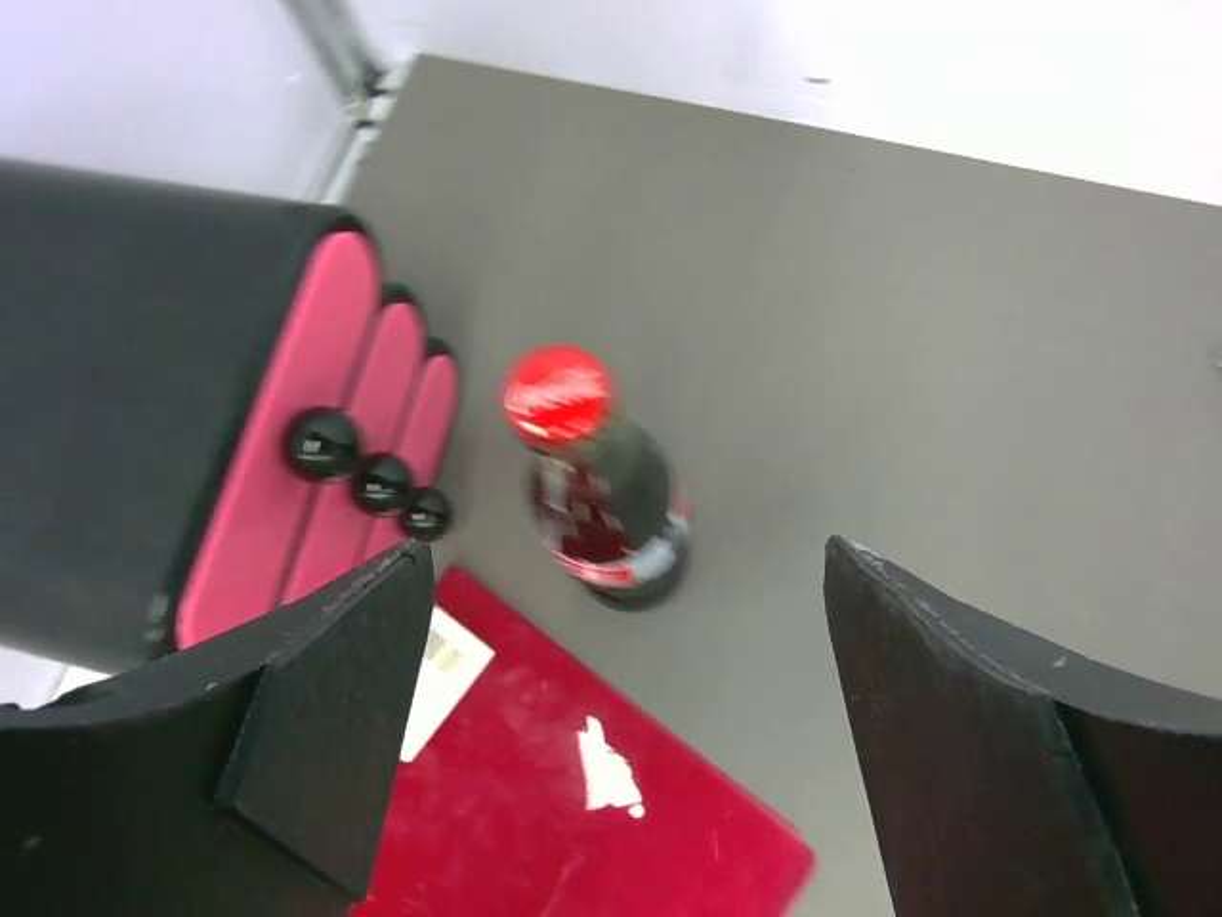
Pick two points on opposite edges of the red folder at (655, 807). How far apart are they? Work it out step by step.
Real size ≈ 20.0 cm
Opposite edges: (424, 747), (807, 847)
Size in the image = √((807 - 424)² + (847 - 747)²) = 396 px
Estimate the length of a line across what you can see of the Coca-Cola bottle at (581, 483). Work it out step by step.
Real size ≈ 4.7 cm
Opposite edges: (533, 508), (658, 445)
Size in the image = √((658 - 533)² + (508 - 445)²) = 140 px
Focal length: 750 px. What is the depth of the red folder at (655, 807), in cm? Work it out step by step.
Distance from the camera = focal length × real size / size in the image = 750 × 20.0 / 396 = 37.9 cm
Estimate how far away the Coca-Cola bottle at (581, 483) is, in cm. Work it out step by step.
Distance from the camera = focal length × real size / size in the image = 750 × 4.7 / 140 = 25.2 cm
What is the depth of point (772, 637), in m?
0.397
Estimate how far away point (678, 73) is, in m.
0.489
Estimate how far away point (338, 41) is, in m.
0.533
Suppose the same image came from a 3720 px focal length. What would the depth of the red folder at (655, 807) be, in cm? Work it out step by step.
Distance from the camera = focal length × real size / size in the image = 3720 × 20.0 / 396 = 187.9 cm
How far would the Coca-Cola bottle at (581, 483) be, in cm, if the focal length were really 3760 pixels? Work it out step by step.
Distance from the camera = focal length × real size / size in the image = 3760 × 4.7 / 140 = 126.2 cm
